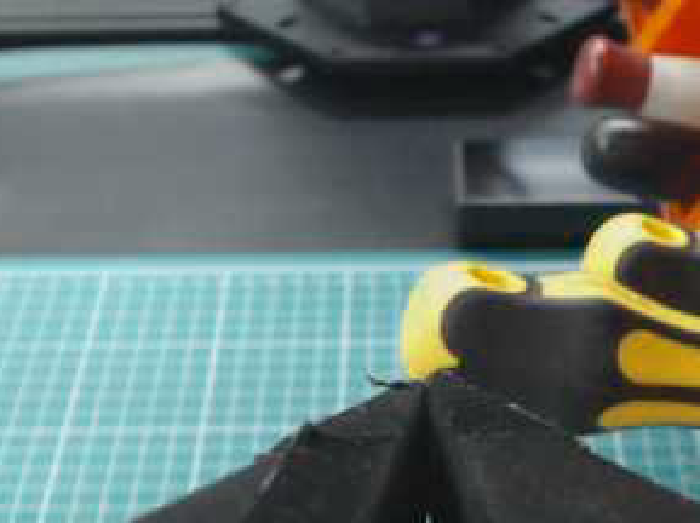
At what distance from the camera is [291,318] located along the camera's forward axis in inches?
21.98

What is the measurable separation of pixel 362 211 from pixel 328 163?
0.037m

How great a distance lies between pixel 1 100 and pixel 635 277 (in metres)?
0.448

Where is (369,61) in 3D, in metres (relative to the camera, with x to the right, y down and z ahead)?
(0.008, -0.085, 0.683)

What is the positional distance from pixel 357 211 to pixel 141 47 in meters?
0.166

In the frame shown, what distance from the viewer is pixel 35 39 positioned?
73.2 cm

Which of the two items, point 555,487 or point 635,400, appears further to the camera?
point 635,400

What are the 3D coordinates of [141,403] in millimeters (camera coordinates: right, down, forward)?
(-69, 47, 524)

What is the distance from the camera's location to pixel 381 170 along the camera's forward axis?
639mm

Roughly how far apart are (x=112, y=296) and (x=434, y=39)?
0.670ft

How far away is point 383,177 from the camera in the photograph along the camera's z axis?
2.085 ft

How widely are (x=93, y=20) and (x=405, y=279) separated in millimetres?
242

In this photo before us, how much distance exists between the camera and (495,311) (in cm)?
27.8

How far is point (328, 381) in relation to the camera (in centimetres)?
52.9

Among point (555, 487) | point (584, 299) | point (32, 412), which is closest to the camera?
point (555, 487)

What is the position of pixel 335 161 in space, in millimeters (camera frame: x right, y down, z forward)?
(-6, -41, 647)

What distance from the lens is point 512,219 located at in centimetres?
58.9

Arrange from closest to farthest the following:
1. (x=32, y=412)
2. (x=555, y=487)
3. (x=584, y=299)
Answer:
(x=555, y=487), (x=584, y=299), (x=32, y=412)

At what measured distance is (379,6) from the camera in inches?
27.52

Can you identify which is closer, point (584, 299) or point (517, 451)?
point (517, 451)

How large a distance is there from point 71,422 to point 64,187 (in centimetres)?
14.7

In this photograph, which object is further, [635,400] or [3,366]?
[3,366]

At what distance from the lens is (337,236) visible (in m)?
0.604
